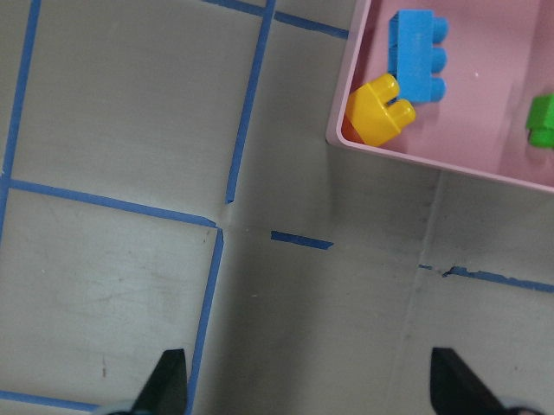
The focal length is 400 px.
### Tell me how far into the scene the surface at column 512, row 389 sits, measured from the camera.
Roughly 50.5 centimetres.

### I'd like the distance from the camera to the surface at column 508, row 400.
Roughly 50.5 centimetres.

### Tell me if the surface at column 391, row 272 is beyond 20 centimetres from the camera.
Yes.

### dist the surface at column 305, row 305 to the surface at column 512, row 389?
Roughly 28.8 centimetres.

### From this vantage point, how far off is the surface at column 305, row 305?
Roughly 47.5 centimetres.

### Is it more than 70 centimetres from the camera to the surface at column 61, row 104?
No.

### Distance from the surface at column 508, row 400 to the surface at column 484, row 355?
Roughly 7.0 centimetres.

